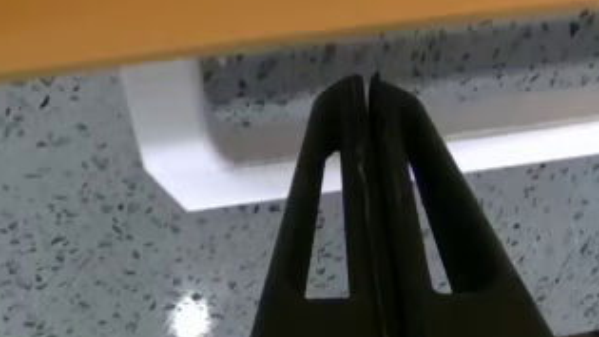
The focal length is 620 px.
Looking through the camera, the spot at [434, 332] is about 72 millimetres away.
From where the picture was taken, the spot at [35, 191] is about 169 millimetres away.
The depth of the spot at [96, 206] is 176 millimetres.
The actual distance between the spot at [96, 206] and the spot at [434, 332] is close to 127 millimetres.
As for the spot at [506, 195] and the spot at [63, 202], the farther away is the spot at [506, 195].
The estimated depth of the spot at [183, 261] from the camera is 194 millimetres.
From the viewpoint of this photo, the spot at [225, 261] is 197 millimetres away.
